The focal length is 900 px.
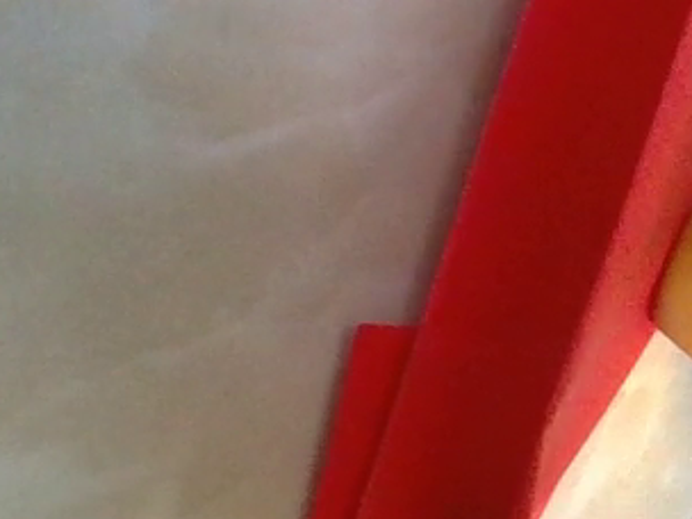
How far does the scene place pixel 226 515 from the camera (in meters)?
0.07

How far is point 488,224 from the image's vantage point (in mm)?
82

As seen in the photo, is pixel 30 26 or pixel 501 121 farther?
pixel 501 121

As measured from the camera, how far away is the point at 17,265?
0.188 ft

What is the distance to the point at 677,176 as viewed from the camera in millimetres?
90

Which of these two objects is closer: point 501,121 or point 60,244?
point 60,244

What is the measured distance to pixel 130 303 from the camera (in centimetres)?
6.3

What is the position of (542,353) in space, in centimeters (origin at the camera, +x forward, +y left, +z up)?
(8.3, -1.9, -0.9)

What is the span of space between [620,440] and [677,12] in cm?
6.1

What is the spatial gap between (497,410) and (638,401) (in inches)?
1.71

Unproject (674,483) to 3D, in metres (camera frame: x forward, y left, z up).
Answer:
(0.134, -0.052, -0.035)

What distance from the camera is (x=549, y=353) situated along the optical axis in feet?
0.27

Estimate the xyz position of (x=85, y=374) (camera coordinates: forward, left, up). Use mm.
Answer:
(62, 17, -8)

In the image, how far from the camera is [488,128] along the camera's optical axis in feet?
0.27

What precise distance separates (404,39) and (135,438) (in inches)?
1.47

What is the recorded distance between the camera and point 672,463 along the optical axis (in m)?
0.13

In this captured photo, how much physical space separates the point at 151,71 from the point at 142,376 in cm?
2.1

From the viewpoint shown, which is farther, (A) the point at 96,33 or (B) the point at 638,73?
(B) the point at 638,73

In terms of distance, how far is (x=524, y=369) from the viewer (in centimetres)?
8.3
